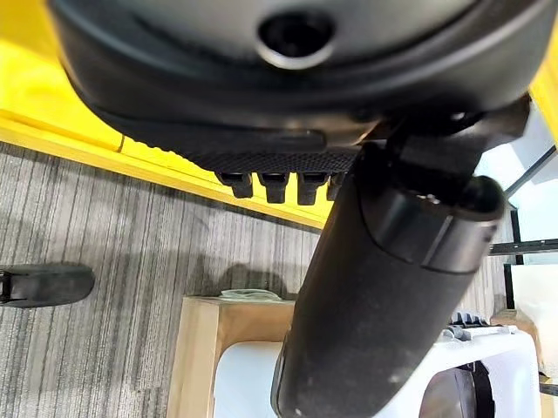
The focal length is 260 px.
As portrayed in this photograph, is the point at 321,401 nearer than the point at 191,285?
Yes

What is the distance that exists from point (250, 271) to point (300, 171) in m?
0.58

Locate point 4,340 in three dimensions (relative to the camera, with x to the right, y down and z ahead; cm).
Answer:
(-47.9, 20.1, 43.2)

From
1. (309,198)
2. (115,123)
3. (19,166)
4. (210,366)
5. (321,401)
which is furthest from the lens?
(19,166)

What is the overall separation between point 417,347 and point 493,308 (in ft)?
6.39

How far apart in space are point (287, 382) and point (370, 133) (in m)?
0.09

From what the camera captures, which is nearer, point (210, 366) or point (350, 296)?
point (350, 296)

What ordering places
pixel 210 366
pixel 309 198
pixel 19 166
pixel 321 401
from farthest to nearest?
pixel 19 166 > pixel 210 366 > pixel 309 198 > pixel 321 401

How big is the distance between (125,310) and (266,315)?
0.30 metres

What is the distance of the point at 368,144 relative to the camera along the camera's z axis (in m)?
0.07

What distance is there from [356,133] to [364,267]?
0.03 m

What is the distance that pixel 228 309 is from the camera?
0.40 meters

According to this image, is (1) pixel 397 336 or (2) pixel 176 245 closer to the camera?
(1) pixel 397 336

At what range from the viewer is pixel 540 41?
48 mm

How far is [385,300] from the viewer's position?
63 millimetres

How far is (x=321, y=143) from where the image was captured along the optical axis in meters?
0.07

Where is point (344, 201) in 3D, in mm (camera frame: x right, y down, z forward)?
(14, -5, 68)

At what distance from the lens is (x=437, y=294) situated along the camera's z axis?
6.1cm

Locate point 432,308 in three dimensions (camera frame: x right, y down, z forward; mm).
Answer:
(33, 21, 63)

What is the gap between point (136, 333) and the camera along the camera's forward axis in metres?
0.53

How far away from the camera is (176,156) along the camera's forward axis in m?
0.36

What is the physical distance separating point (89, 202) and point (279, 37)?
0.61 m

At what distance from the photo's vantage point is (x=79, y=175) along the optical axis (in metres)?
0.52
